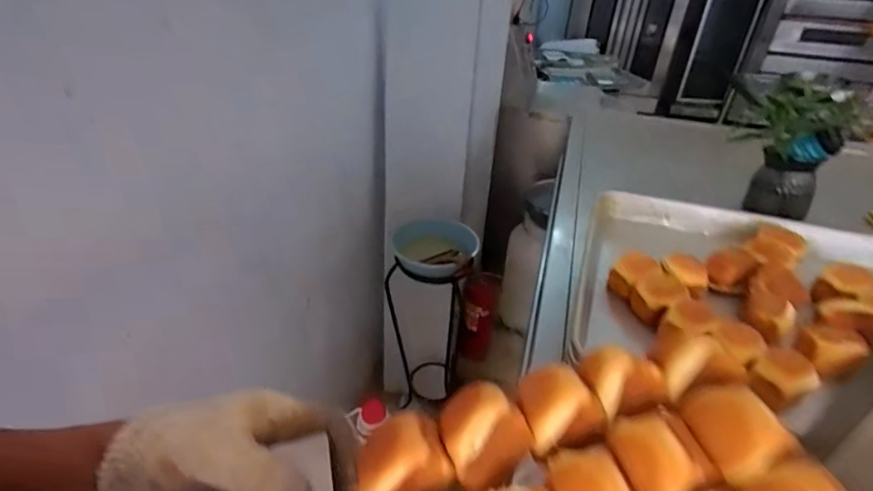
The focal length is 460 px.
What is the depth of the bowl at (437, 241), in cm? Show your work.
Edge pixels: (391, 244), (480, 244)
True span ≈ 25.0 cm
Apparent span = 480 - 391 = 89 px
Depth = focal length · true span / apparent span = 460 · 25.0 / 89 = 129.2 cm
